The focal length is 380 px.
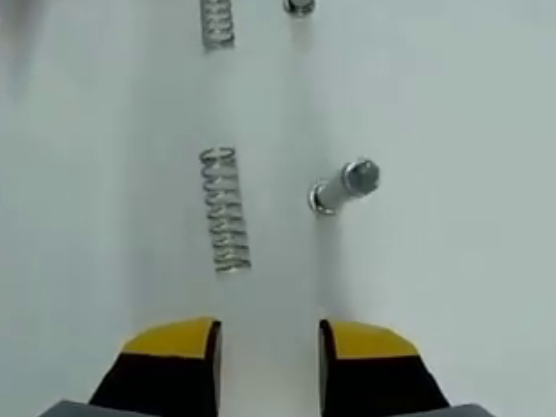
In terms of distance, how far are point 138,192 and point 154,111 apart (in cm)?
3.9

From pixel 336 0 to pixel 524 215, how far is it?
155 millimetres

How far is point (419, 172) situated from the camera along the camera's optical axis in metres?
0.174

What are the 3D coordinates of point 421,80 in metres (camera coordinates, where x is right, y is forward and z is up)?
(0.075, 0.180, 0.064)

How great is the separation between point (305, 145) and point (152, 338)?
0.359 ft

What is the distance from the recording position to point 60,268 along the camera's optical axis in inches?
6.19

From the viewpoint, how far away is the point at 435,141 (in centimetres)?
17.6

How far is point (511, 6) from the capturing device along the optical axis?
0.633 ft

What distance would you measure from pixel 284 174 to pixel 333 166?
2.2 cm

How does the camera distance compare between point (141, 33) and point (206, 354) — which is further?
point (141, 33)

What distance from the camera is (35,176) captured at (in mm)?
161

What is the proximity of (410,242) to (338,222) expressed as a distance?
36 millimetres

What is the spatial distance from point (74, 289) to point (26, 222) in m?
0.042

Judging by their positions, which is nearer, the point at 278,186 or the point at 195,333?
the point at 195,333

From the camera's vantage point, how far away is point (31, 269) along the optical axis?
0.156 metres

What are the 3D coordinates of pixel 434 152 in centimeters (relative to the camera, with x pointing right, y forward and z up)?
(7.7, 17.5, 2.6)

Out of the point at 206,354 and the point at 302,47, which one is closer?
the point at 206,354

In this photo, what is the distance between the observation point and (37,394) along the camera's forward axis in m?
0.148

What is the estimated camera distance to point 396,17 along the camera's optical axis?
18.3 cm

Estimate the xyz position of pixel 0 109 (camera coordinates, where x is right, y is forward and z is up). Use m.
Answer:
(-0.150, 0.163, 0.049)

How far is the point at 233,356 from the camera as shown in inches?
6.24
